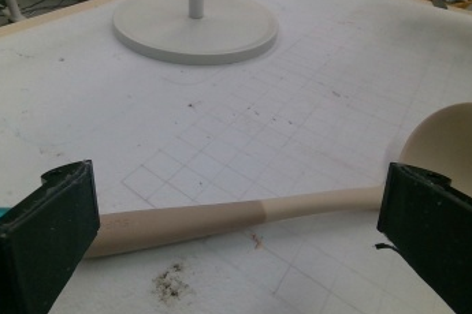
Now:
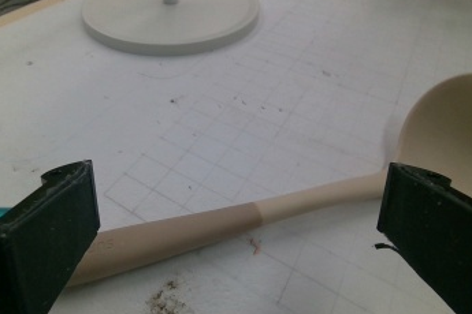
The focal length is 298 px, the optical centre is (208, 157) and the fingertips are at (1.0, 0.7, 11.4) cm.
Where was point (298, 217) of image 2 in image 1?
[299, 220]
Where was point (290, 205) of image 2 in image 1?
[293, 207]
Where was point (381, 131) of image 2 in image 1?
[383, 150]
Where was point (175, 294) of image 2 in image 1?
[180, 275]
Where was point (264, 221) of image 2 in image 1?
[267, 218]
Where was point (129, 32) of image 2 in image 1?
[155, 39]
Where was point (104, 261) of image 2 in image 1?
[118, 238]
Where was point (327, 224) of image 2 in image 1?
[326, 228]
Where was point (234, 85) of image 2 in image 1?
[249, 96]
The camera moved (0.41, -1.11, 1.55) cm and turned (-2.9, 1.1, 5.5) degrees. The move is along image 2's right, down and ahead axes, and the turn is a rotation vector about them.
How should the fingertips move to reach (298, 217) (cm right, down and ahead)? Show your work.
In image 1: (299, 220)
Lens distortion: small
Without the rotation = (299, 220) rotated by (2.9, -1.1, -5.5) degrees = (297, 196)
Parallax in y = 196 - 217 = -21 px
Pixels from centre = 196 - 157 = 39 px
Depth = (focal length × move down - pixels from centre × move ahead) / parallax = (298 × (-1.11) - 39 × 1.55) / (-21) = (-330.78 - 60.45) / (-21) = -391.23 / (-21) = 18.6 cm
Right of the camera = (x - centre x) × depth / focal length = (298 - 208) × 18.6 / 298 = 5.6 cm
Down from the camera = (y - centre y) × depth / focal length = (217 - 157) × 18.6 / 298 = 3.7 cm
Offset = (right, down, depth) - fingertips = (5.6, 3.7, 18.6) - (1.0, 0.7, 11.4) = (4.6, 3.0, 7.2) cm
If I closed now, would that point be between the fingertips? no
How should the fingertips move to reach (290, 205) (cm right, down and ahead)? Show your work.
In image 1: (293, 207)
Lens distortion: small
Without the rotation = (293, 207) rotated by (2.9, -1.1, -5.5) degrees = (290, 183)
Parallax in y = 183 - 205 = -22 px
Pixels from centre = 183 - 157 = 26 px
Depth = (focal length × move down - pixels from centre × move ahead) / parallax = (298 × (-1.11) - 26 × 1.55) / (-22) = (-330.78 - 40.3) / (-22) = -371.08 / (-22) = 16.9 cm
Right of the camera = (x - centre x) × depth / focal length = (290 - 208) × 16.9 / 298 = 4.7 cm
Down from the camera = (y - centre y) × depth / focal length = (205 - 157) × 16.9 / 298 = 2.7 cm
Offset = (right, down, depth) - fingertips = (4.7, 2.7, 16.9) - (1.0, 0.7, 11.4) = (3.7, 2.0, 5.5) cm
If I closed now, would that point be between the fingertips? no
